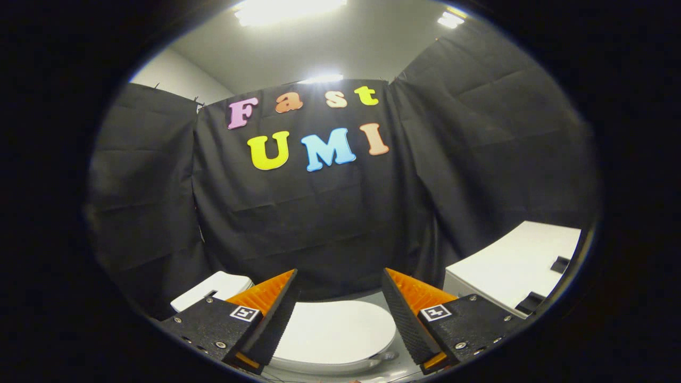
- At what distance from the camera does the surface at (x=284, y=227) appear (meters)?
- 1.125 meters
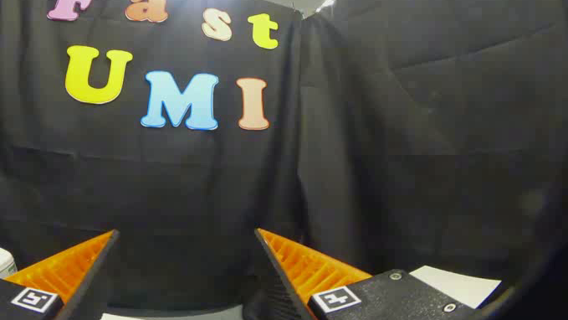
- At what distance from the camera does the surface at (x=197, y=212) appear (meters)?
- 1.182 meters
